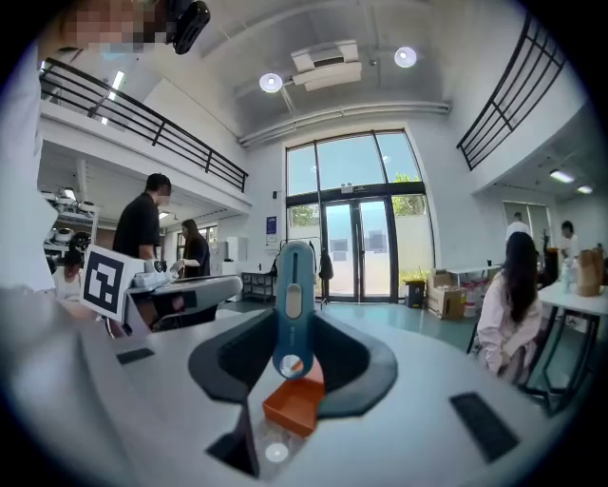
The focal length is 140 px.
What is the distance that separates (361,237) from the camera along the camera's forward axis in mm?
3095

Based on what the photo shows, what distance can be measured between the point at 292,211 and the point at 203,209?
2.769 meters

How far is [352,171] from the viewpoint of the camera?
10.610 feet

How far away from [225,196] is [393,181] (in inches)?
155.84

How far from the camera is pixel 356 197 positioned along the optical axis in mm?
3117

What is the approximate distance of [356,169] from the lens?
3.204 m

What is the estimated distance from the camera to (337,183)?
3341mm

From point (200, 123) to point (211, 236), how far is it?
355.1 cm

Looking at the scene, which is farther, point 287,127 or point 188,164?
point 287,127

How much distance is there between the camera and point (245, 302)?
123.06 inches

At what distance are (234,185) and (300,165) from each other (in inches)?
75.16

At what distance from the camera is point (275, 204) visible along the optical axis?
11.732 ft

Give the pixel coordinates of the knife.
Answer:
(293, 305)

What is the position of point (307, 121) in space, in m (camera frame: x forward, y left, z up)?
(3.086, -0.243, 3.171)

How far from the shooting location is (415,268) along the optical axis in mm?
2608

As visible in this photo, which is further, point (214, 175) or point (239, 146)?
point (239, 146)

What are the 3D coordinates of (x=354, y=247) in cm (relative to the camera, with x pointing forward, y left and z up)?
(313.6, -129.2, -11.5)

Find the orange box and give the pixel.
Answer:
[296,404]
